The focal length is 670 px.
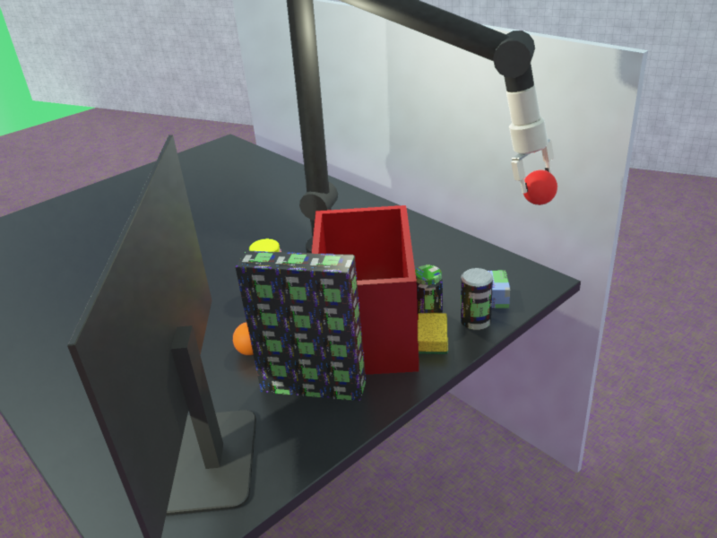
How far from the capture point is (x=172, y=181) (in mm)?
1124

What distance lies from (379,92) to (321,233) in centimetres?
72.8

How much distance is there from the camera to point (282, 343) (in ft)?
4.08

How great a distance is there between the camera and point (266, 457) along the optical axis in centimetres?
118.4

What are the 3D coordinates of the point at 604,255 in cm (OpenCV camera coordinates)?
(59.8, -3.4, 162.3)

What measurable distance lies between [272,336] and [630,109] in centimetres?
89.0

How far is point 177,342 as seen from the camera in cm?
102.6

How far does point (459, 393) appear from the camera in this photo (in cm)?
232.0

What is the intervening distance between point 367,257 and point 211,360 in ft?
1.36

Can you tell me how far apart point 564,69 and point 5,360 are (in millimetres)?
1398

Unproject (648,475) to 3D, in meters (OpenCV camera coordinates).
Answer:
(0.872, 0.621, 2.007)

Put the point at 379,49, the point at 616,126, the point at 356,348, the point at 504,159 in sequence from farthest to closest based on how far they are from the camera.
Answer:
1. the point at 379,49
2. the point at 504,159
3. the point at 616,126
4. the point at 356,348

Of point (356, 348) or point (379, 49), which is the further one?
point (379, 49)

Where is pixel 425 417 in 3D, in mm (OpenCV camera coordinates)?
(227, 505, 2272)

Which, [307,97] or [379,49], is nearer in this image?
[307,97]

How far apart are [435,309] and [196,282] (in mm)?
517

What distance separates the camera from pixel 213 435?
3.724ft

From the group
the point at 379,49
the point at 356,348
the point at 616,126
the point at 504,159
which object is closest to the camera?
the point at 356,348

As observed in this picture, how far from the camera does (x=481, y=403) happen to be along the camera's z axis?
88.55 inches

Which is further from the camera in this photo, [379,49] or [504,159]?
[379,49]

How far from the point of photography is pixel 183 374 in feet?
3.42

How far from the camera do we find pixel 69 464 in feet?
3.95

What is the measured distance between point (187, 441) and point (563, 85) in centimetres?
110.6
